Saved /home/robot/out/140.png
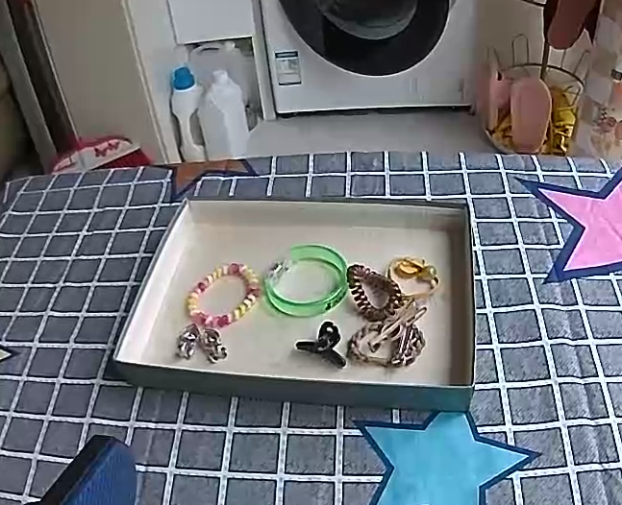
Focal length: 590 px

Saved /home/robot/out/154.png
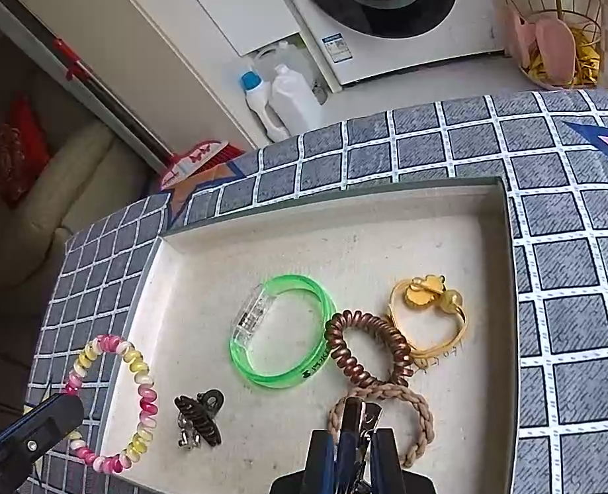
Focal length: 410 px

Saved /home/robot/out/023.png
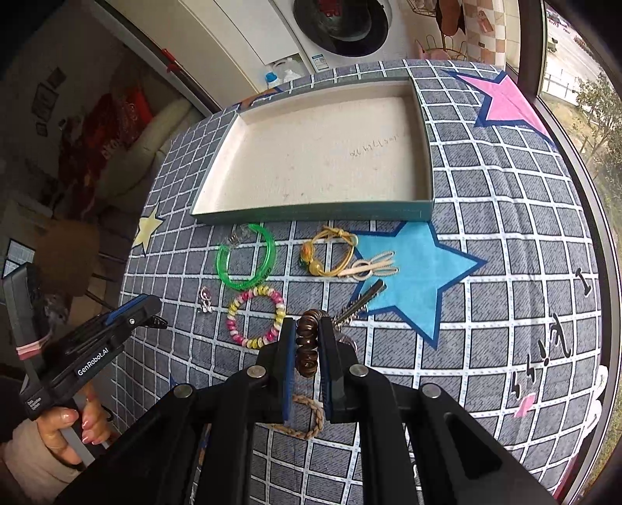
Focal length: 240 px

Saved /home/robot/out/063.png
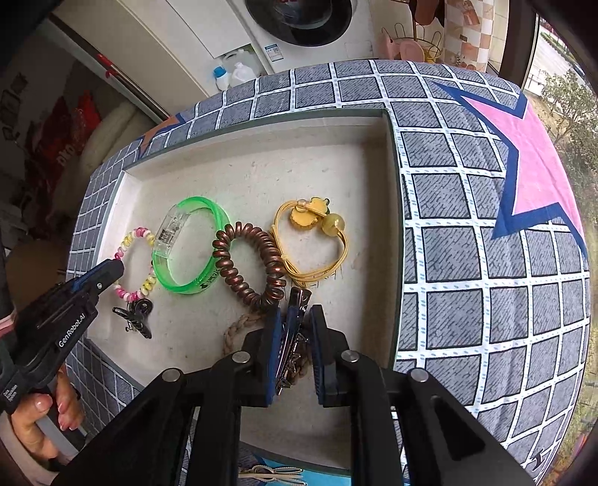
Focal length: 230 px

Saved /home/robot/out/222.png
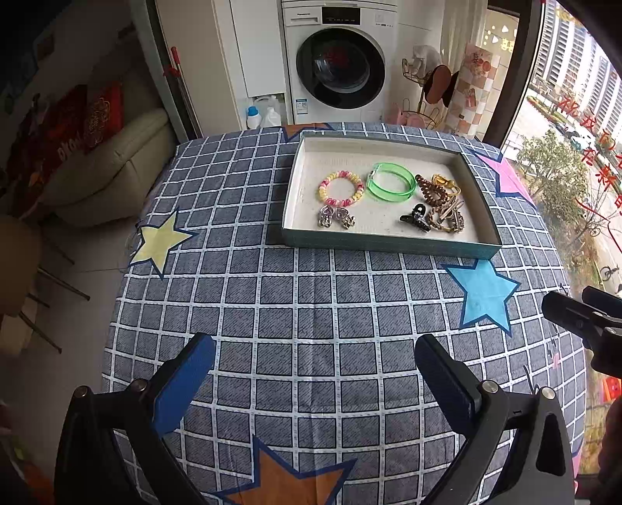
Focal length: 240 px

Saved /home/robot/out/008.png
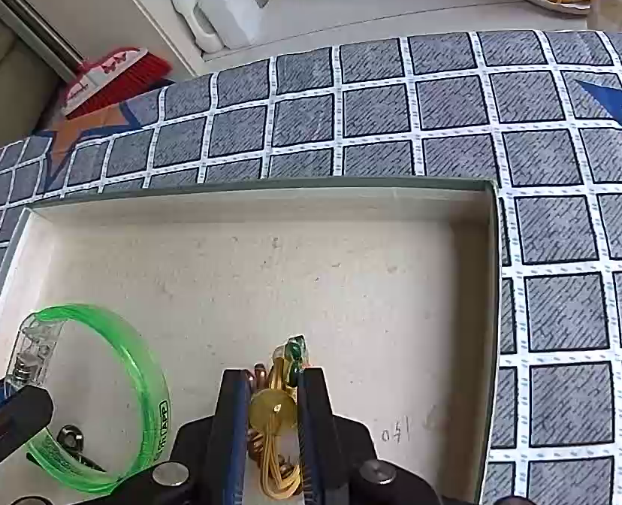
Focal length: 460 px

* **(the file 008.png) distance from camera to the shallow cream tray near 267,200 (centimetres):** 22.3
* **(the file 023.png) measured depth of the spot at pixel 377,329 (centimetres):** 19.2
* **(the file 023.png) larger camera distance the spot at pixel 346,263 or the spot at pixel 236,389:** spot at pixel 346,263
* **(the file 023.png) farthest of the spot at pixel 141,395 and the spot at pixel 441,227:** spot at pixel 141,395
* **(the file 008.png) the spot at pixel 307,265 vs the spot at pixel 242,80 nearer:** spot at pixel 307,265
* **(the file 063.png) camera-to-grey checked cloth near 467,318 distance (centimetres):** 10.2
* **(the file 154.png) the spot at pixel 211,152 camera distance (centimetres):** 124.2
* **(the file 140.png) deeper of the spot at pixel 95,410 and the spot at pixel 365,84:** spot at pixel 365,84
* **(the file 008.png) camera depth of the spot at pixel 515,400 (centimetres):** 17.1
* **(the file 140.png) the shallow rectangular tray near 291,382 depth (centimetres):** 44.0
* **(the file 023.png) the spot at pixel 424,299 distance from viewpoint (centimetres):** 18.3
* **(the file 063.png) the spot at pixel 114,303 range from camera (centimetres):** 20.2
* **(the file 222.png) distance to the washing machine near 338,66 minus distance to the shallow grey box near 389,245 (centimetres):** 64.5
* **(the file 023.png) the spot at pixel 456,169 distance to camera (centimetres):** 20.0
